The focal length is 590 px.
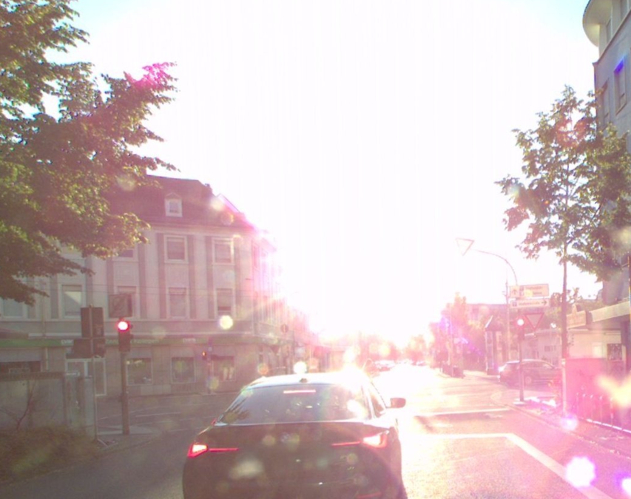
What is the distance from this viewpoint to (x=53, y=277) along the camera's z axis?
1455 centimetres

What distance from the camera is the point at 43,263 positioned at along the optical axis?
13.8 meters

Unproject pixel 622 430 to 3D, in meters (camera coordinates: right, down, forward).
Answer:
(5.79, 3.31, 9.87)

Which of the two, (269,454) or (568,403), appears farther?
(568,403)

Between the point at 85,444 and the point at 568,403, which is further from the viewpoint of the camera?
the point at 568,403

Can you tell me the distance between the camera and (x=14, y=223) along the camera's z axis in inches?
444

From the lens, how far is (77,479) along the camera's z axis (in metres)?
9.88

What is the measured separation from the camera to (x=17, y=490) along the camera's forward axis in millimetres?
9421

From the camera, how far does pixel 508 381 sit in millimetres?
30117

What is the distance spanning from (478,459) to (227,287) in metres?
36.5

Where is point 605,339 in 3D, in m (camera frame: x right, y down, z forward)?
(28.12, 8.11, 52.44)

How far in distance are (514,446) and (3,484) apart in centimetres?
796

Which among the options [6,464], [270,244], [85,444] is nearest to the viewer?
[6,464]

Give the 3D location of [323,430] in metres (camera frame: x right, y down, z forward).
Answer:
(0.07, 1.41, 4.71)

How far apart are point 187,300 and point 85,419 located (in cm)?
2940

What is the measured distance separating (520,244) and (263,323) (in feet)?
108

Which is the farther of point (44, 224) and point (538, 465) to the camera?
point (44, 224)

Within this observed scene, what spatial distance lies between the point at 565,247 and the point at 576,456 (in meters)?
9.02

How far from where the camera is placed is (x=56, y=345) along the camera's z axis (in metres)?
40.5

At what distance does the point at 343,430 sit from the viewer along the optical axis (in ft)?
15.5

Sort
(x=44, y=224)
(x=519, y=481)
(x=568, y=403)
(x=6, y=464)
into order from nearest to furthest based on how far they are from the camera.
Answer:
(x=519, y=481)
(x=6, y=464)
(x=44, y=224)
(x=568, y=403)

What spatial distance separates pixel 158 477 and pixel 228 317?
3491 centimetres

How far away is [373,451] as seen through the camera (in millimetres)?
4775
